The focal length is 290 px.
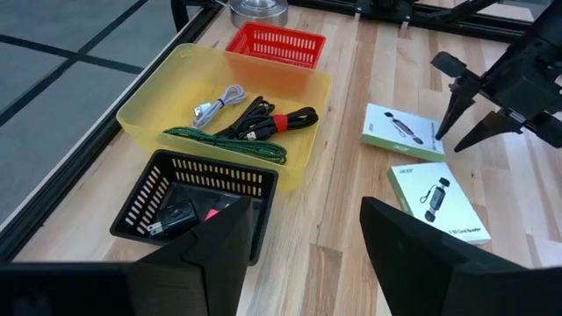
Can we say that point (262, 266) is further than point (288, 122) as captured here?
No

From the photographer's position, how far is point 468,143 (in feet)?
1.314

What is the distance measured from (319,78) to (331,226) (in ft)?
0.725

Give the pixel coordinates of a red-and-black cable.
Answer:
(277, 120)

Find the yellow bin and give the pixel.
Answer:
(150,115)

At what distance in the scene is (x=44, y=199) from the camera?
0.344 metres

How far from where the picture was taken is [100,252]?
0.322 m

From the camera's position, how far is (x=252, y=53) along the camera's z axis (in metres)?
0.543

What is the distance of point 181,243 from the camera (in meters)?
0.069

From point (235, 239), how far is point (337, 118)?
1.342ft

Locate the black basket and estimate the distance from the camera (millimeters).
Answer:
(212, 169), 347 millimeters

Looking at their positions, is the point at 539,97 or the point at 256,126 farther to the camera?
the point at 256,126

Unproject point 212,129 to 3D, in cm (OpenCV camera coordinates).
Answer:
(-10.8, -4.8, 43.4)

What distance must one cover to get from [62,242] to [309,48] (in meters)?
0.467

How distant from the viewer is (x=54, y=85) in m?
1.743

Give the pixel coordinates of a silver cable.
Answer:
[215,105]

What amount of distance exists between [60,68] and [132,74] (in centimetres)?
48.3

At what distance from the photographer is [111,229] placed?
283 mm

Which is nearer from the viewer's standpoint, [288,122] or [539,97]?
[539,97]

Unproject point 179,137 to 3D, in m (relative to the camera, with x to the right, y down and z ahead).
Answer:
(-0.125, -0.028, 0.343)

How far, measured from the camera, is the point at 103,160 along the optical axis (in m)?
0.395
